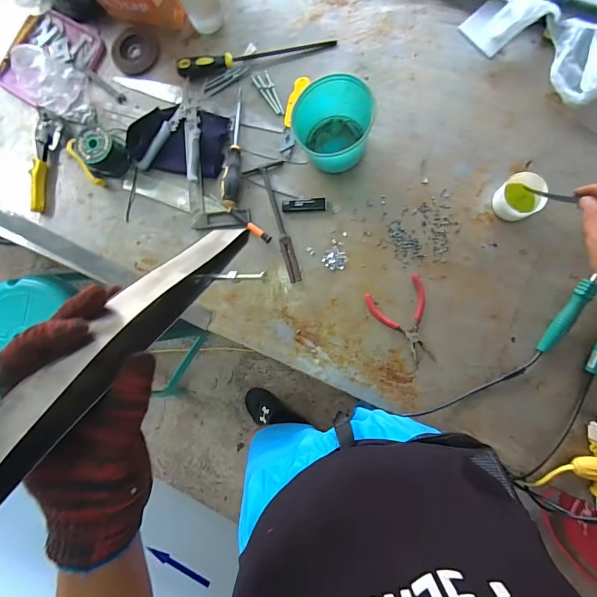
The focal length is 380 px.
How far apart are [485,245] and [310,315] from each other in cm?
32.1

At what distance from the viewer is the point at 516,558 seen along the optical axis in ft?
0.85

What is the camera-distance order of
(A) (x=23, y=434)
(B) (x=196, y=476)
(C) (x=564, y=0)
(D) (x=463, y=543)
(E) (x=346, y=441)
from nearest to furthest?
(A) (x=23, y=434) → (D) (x=463, y=543) → (E) (x=346, y=441) → (C) (x=564, y=0) → (B) (x=196, y=476)

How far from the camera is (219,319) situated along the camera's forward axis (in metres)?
0.71

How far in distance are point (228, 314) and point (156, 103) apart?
432mm

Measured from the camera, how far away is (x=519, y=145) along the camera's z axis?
2.146 ft

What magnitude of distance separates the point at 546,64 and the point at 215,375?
4.289ft

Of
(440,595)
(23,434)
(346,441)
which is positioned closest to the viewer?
(23,434)

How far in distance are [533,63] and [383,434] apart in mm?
663

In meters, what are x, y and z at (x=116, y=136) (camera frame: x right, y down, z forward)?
(-0.351, -0.313, 0.740)

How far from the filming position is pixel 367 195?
684 mm

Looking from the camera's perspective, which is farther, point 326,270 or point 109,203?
point 109,203

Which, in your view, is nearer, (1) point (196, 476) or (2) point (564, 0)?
(2) point (564, 0)

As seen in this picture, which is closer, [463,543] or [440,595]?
[440,595]

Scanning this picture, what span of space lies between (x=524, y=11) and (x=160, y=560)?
1588 mm

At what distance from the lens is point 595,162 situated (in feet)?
2.08

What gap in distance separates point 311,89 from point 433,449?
55.2 cm

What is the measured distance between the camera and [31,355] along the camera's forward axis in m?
0.22

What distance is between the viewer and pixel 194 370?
1.48 meters

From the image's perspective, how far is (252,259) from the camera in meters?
0.71

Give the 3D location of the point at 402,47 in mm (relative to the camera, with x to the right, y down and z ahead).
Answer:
(187, -452, 691)

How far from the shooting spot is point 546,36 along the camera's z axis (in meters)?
0.65

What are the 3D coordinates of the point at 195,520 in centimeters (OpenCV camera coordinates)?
(-38.2, 82.9, 142.8)
